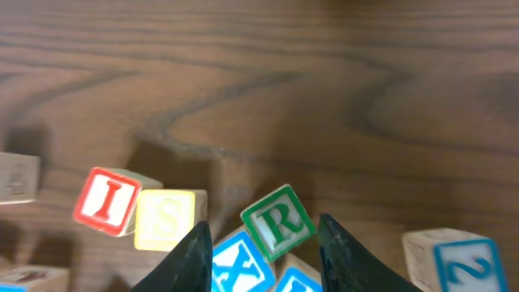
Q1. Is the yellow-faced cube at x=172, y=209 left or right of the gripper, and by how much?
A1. 45 mm left

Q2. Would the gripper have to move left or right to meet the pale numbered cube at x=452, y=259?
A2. right

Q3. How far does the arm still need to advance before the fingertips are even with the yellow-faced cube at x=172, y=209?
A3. 40 mm

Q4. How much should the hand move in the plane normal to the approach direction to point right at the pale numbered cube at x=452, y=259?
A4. 96 mm right, then 33 mm down

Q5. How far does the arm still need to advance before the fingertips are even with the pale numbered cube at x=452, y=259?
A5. 22 mm

